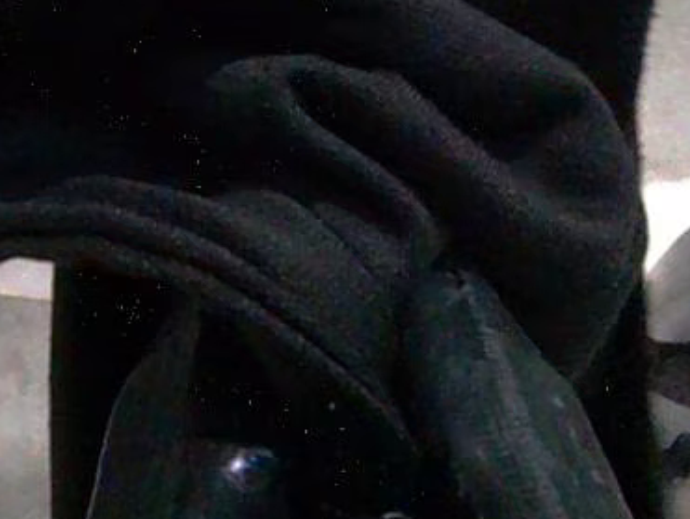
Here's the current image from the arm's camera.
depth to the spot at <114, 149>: 7.4 cm
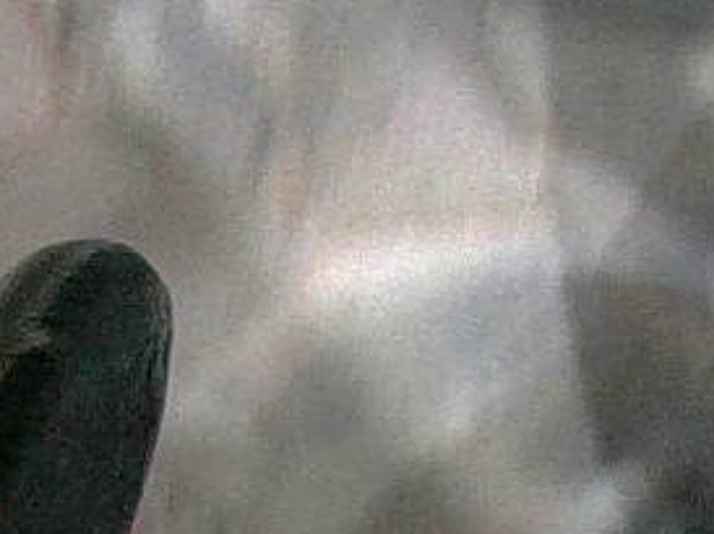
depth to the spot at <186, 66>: 74.2 cm
